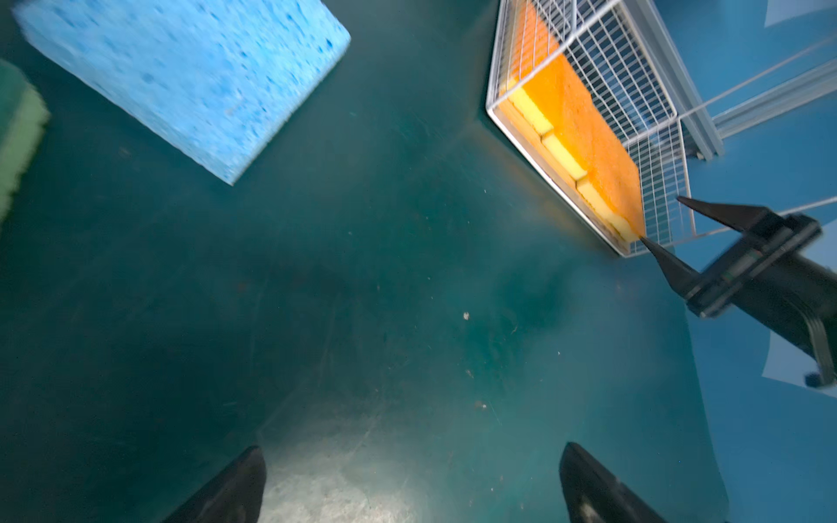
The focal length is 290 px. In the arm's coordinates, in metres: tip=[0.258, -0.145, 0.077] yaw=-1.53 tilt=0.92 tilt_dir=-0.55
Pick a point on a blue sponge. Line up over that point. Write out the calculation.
Blue sponge: pixel (210, 68)
Going straight down, the gripper lands at: (335, 410)
Offset right in the picture: about -0.073 m
Offset up in the picture: about 0.143 m
Picture right, in the arm's axes = (cos(yaw), sin(yaw)) = (cos(-1.53), sin(-1.53)) = (0.041, -0.999)
Picture up, in the arm's axes = (-sin(yaw), cos(yaw)) = (0.999, 0.041)
Move = offset right * picture right + offset up * picture up = -0.073 * (0.041, -0.999) + 0.143 * (0.999, 0.041) = (0.140, 0.079) m
Target = tip + move = (0.258, -0.145) + (0.140, 0.079) = (0.398, -0.066) m
Length of the move = sqrt(0.140^2 + 0.079^2) = 0.161 m
Already lined up (within 0.02 m)? 0.161 >= 0.02, so no
